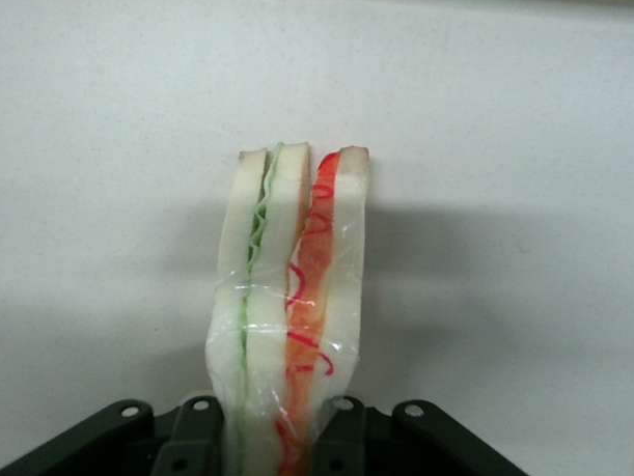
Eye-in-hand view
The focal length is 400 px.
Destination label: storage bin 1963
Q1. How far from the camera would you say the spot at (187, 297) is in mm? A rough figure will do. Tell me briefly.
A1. 180mm or so.

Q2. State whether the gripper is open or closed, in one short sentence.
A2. The gripper is partly open, with a gap between its jaws.

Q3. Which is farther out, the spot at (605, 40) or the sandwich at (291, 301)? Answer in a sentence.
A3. The spot at (605, 40) lies farther out.

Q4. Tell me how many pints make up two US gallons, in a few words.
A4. 16 pints

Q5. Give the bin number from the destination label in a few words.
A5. Bin 1963

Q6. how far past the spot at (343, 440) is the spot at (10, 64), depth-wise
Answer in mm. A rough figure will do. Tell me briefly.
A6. 63mm farther.

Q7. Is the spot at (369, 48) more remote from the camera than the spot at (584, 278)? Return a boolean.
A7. false

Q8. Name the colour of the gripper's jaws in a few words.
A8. Black

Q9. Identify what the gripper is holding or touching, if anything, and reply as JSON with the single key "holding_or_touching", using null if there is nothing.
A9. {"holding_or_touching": "sandwich in clear wrapping"}

